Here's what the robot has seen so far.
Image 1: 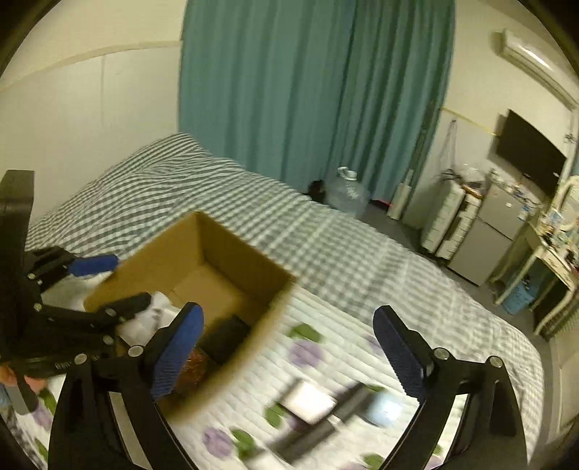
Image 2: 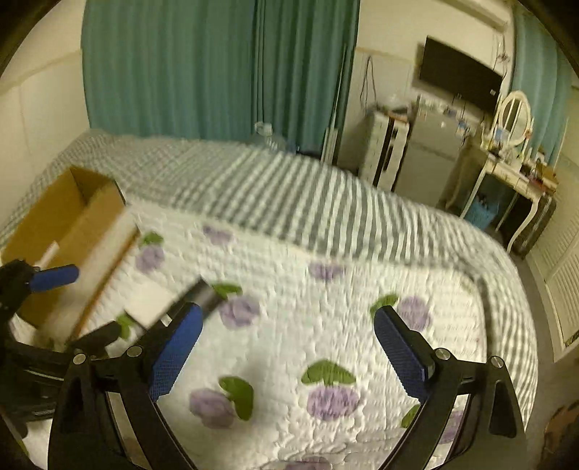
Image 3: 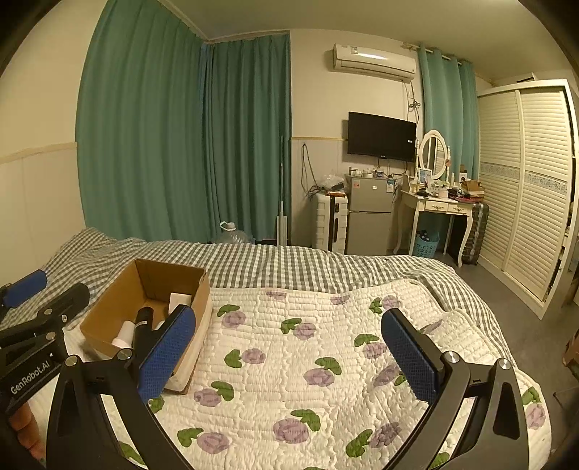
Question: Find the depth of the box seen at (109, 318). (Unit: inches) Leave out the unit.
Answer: 11.8

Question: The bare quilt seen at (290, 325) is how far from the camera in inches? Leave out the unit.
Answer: 16.7

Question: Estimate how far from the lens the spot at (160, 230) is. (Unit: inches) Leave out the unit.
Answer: 58.1

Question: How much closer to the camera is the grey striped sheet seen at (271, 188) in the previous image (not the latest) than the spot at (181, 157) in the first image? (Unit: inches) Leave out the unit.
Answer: 14.1

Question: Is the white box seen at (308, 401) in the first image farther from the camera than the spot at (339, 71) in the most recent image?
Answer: nope

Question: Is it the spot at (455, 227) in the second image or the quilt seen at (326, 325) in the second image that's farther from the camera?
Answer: spot at (455, 227) in the second image

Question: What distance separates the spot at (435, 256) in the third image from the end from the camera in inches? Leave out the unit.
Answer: 60.2

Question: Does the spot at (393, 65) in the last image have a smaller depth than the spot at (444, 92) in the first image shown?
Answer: nope

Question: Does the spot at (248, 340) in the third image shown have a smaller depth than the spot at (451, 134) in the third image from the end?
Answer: yep

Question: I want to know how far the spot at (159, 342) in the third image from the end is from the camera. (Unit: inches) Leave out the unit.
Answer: 2.9

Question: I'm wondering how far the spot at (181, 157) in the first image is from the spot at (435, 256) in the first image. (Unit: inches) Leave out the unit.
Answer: 72.0

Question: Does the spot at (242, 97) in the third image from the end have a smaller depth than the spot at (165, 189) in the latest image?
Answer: yep

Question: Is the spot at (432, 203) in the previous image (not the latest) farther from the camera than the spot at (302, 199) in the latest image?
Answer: nope

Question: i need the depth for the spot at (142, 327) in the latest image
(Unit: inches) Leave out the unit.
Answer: 12.9

